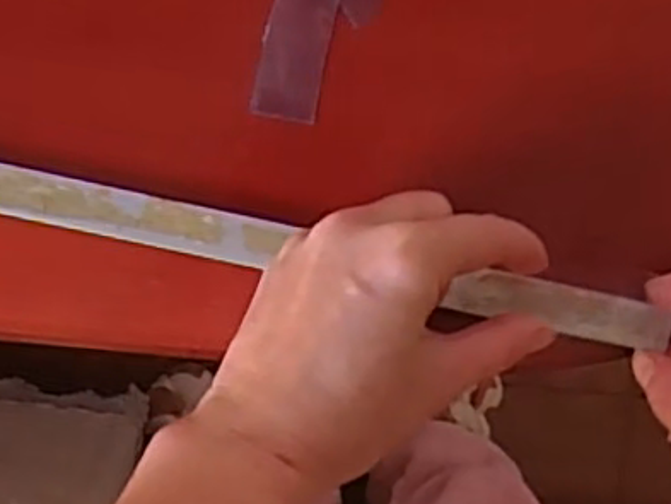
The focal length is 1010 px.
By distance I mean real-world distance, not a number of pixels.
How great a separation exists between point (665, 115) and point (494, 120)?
6.4 centimetres

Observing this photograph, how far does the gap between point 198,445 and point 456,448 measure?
0.722m

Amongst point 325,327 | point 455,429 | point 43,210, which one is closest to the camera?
point 325,327

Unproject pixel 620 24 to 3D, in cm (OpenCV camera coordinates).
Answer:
(10.4, -8.3, 37.6)

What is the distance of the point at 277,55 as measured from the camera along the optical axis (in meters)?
0.365

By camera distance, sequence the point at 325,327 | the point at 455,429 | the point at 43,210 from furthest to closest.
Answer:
1. the point at 455,429
2. the point at 43,210
3. the point at 325,327

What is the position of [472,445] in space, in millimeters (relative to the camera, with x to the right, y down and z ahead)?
(134, 190, 998)

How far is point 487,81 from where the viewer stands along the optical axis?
1.235ft

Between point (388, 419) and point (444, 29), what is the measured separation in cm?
14.9

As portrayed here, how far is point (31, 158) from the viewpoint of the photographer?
356mm

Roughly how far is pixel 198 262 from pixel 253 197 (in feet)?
0.101

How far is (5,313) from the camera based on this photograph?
366 millimetres

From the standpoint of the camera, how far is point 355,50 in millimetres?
369

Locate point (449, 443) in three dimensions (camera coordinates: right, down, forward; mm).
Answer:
(112, 187, 991)

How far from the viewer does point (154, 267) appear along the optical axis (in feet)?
1.197

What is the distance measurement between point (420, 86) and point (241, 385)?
0.133m

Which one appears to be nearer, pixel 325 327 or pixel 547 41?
pixel 325 327

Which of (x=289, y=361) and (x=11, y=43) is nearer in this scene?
(x=289, y=361)

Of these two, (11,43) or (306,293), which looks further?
(11,43)

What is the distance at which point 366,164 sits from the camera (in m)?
0.373

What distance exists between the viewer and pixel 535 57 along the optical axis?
0.376 m

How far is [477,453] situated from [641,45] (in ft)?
2.183

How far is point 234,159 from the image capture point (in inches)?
14.40
